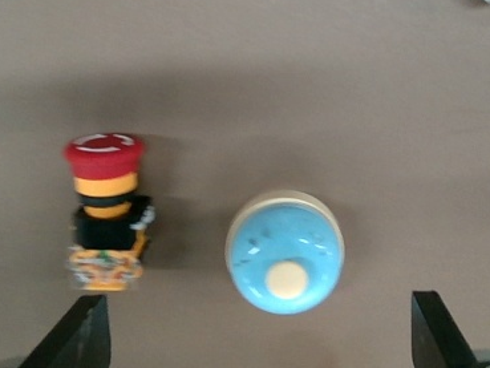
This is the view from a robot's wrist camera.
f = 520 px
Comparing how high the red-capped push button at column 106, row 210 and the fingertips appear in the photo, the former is higher.
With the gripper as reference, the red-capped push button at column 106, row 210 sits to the left.
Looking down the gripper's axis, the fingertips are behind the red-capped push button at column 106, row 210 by 9 cm.
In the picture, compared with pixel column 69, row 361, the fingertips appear higher.
